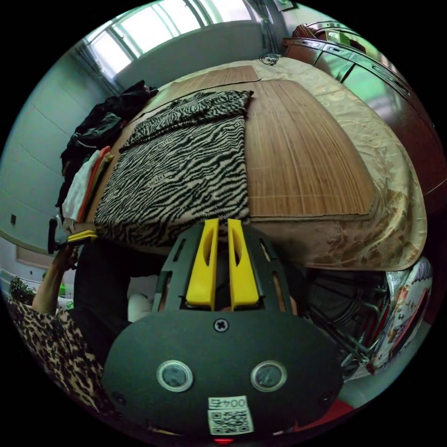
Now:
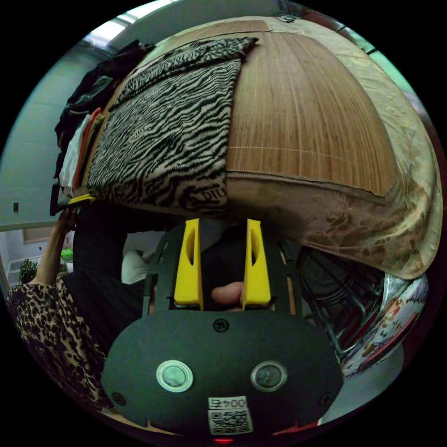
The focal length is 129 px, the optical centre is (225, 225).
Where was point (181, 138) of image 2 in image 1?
[207, 190]
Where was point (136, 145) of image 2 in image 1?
[157, 190]
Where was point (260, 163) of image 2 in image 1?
[274, 208]
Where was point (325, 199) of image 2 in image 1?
[324, 228]
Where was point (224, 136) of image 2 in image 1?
[244, 189]
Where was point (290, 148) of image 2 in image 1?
[294, 195]
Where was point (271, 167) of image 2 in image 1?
[283, 211]
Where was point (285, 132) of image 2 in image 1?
[288, 182]
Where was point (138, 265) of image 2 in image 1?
[146, 308]
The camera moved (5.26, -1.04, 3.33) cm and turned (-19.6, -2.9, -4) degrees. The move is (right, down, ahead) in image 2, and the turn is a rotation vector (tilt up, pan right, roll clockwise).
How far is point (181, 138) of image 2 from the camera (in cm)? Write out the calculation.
In image 1: (207, 190)
Lens distortion: too large to triangulate
Depth by eye ≈ 17.4 cm
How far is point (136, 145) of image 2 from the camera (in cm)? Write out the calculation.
In image 1: (157, 190)
Lens distortion: too large to triangulate
Depth by eye ≈ 21.1 cm
